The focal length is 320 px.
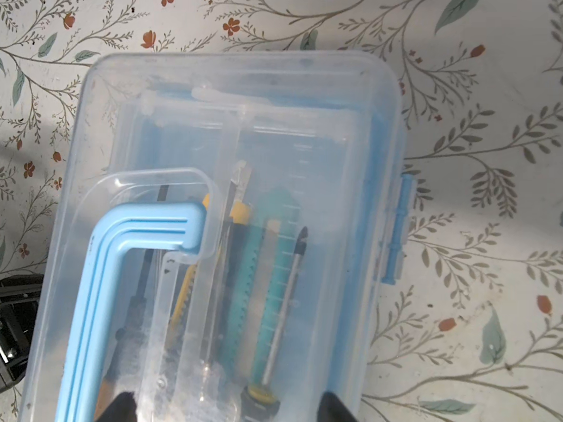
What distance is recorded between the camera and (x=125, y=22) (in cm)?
29.4

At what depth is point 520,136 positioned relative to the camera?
22.5cm

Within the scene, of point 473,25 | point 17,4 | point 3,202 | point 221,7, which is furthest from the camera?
point 17,4

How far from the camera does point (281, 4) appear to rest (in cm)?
26.6

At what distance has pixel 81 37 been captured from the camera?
0.303 m

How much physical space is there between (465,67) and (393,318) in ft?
0.524

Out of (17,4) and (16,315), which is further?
(17,4)

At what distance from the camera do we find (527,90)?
8.97 inches

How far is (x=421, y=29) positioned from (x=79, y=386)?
28.5cm

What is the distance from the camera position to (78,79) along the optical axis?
0.976 feet

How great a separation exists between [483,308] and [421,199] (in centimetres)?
7.1

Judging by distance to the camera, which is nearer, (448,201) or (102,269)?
(102,269)

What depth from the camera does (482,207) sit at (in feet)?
0.732

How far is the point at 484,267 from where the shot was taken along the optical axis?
219 millimetres

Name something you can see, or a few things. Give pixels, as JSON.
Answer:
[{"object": "teal utility knife", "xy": [253, 296]}, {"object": "yellow-black screwdriver", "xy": [259, 402]}]

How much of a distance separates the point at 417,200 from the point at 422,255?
0.113ft

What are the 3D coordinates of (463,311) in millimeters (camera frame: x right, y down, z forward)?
(110, 59, 217)

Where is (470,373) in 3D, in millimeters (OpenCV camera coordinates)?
(112, 93, 212)
